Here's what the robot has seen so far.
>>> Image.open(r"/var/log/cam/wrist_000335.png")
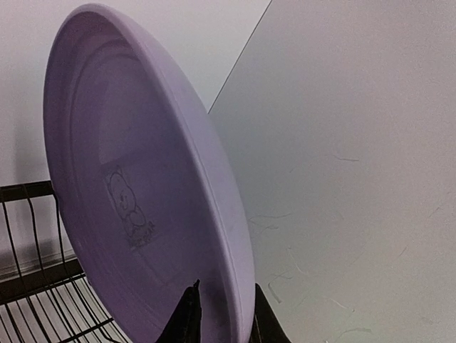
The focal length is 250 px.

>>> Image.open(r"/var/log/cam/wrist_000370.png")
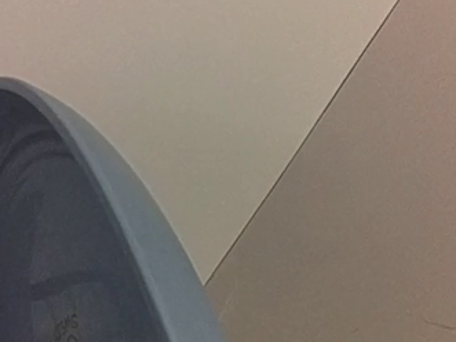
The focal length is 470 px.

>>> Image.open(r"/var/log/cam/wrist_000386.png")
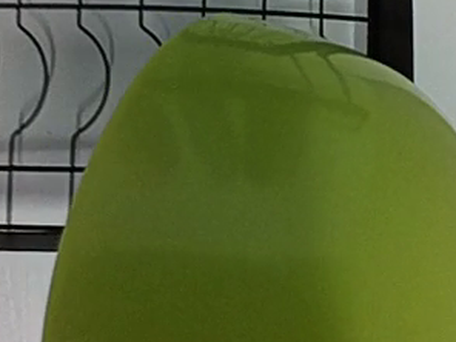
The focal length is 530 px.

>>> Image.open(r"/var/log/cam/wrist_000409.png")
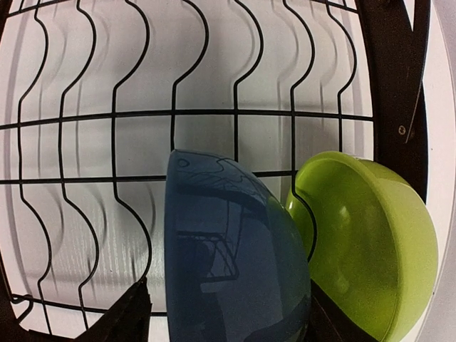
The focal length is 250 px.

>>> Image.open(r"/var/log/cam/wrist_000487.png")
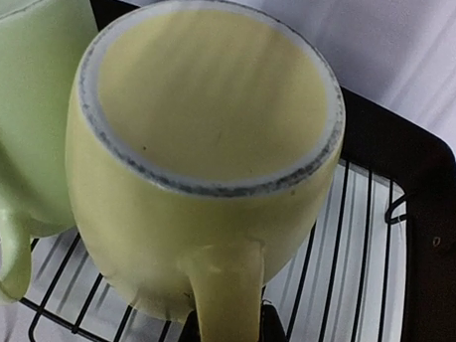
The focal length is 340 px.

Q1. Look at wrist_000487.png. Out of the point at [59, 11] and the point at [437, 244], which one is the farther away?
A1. the point at [437, 244]

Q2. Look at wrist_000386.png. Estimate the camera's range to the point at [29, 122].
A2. 285 mm

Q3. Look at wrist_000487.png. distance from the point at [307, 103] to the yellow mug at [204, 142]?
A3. 26 mm

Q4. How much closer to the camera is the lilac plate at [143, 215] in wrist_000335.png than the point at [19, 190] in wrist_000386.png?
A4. 162 mm

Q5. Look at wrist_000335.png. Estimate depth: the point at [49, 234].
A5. 327 mm

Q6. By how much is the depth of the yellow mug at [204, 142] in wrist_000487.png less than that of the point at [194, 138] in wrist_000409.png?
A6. 96 mm

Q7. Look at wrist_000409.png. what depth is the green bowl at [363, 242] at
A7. 124 mm

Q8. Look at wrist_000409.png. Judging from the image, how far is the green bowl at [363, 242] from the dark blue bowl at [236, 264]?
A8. 104 mm

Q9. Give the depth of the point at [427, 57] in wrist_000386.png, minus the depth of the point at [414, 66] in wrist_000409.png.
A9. 238 mm

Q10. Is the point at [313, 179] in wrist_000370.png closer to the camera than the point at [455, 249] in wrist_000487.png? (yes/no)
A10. no

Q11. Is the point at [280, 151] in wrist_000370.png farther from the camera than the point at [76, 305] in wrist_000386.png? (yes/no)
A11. yes

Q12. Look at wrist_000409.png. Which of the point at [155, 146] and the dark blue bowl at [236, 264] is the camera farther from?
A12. the point at [155, 146]

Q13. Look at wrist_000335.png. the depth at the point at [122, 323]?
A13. 146 mm

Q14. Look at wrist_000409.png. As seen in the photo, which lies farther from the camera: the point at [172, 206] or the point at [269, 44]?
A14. the point at [269, 44]

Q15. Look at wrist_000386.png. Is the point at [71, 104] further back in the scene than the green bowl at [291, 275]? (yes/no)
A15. yes

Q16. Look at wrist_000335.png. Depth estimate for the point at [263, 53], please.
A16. 377 mm

